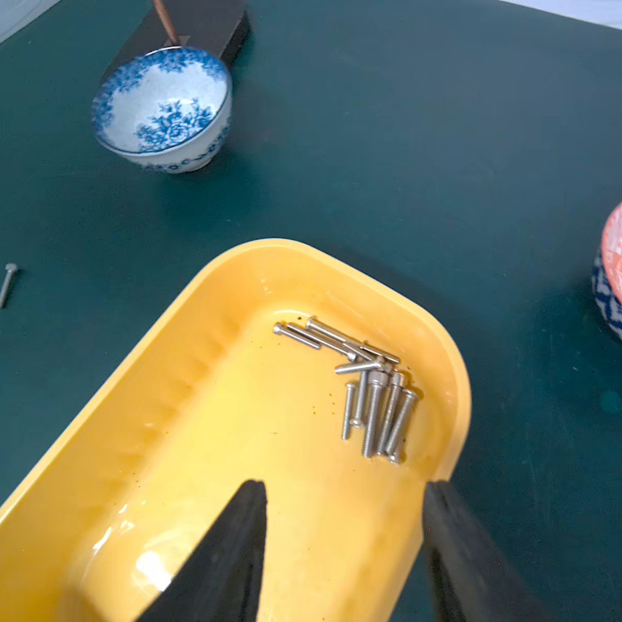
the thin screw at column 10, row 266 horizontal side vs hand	left
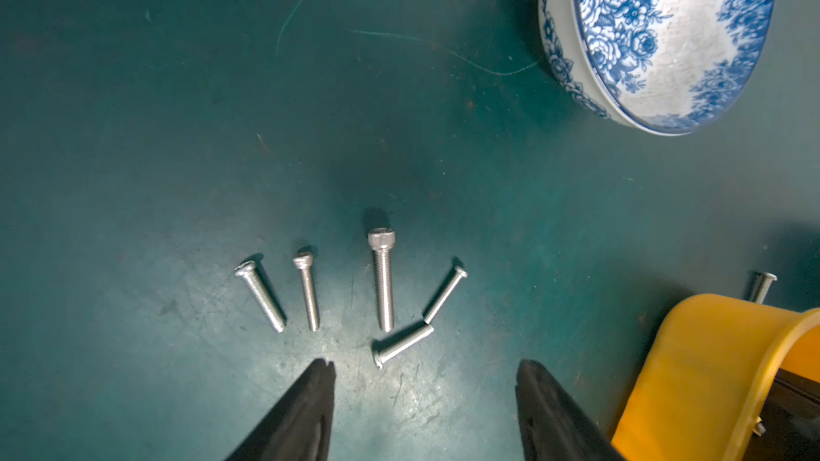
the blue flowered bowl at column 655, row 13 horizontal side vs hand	right
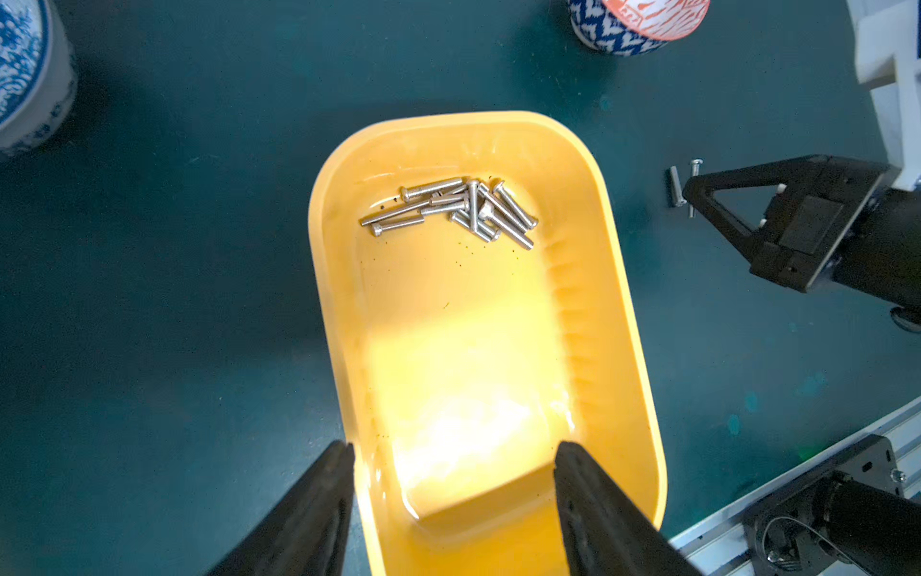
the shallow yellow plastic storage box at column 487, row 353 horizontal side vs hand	right
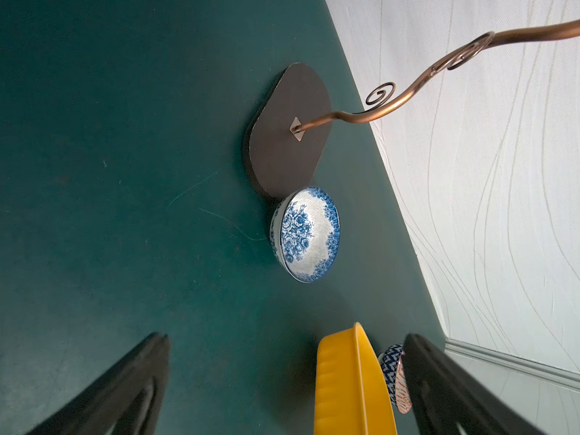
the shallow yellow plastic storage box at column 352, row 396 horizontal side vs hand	right
